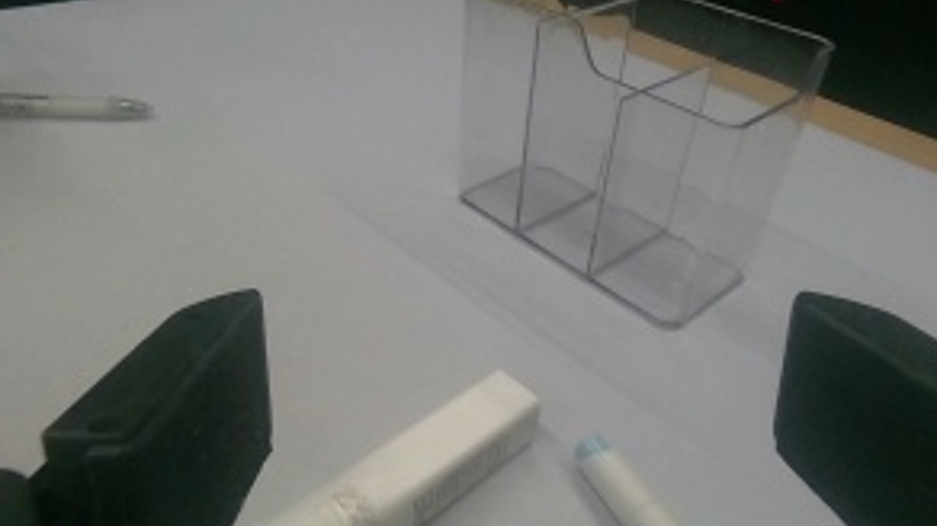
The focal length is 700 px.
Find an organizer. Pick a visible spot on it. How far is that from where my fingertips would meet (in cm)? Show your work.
Where the fingertips would meet: pixel (500, 325), depth ≈ 11.2 cm
Organizer: pixel (640, 133), depth ≈ 24.1 cm
Forward = object depth − fingertip depth = 24.1 − 11.2 = 12.9 cm
Right of the fingertips ≈ 5.8 cm
Down from the fingertips ≈ -5.9 cm
Distance = √(forward² + right² + down²) = √(12.9² + 5.8² + (-5.9)²) = 15.3 cm
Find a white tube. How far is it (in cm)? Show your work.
Pixel: (399, 485)
Opposite edges: (372, 454), (425, 522)
Apparent size = √((425 − 372)² + (522 − 454)²) = 86 px
Physical size ≈ 2.4 cm
Depth = focal length × physical size ÷ apparent size = 700 × 2.4 ÷ 86 = 19.5 cm
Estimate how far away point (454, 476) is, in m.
0.193
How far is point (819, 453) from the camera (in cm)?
8.9
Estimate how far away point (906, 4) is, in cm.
172.4
